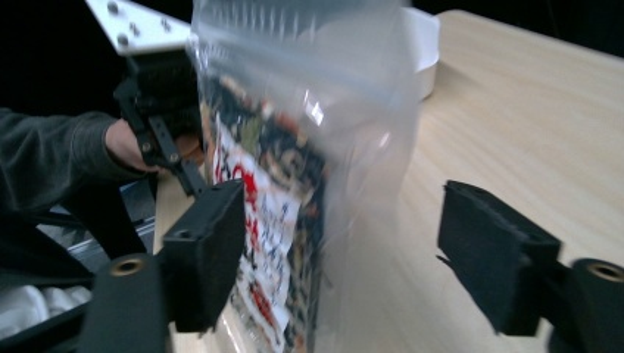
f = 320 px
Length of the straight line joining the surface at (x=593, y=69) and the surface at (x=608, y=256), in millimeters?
262 mm.
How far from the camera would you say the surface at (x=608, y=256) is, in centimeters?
22.5 cm.
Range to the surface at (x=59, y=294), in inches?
16.1 in.
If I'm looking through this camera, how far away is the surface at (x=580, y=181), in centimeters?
27.3 cm.
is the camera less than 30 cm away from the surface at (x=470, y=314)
Yes.
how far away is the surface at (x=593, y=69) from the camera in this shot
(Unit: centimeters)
37.2 cm.
